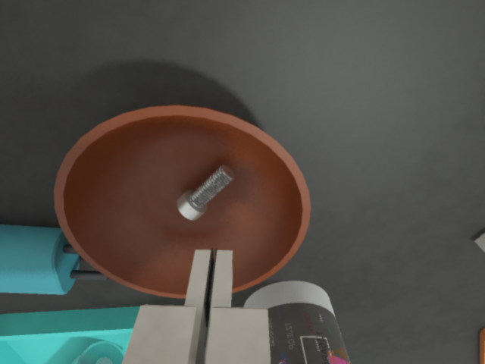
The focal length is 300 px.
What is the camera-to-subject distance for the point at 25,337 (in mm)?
178

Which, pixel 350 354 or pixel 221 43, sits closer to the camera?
pixel 221 43

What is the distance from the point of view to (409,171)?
14.1 centimetres

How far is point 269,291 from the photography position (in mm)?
182

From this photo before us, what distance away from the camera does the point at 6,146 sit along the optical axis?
4.84 inches

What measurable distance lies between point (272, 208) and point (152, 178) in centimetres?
5.5

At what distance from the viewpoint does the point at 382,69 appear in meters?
0.113

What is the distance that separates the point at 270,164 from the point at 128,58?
0.213ft

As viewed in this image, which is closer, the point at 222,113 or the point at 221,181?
the point at 222,113

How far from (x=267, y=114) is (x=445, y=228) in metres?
0.123

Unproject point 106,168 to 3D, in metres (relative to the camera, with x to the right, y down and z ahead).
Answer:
(-0.054, -0.005, 0.117)

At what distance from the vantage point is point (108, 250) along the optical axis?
12.9 centimetres

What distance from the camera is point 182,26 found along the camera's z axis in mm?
101

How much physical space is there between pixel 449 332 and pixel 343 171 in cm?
19.1

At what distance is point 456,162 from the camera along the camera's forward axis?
0.458 ft

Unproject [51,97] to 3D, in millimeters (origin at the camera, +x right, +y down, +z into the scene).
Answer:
(-72, -32, 112)

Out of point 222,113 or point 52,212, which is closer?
point 222,113
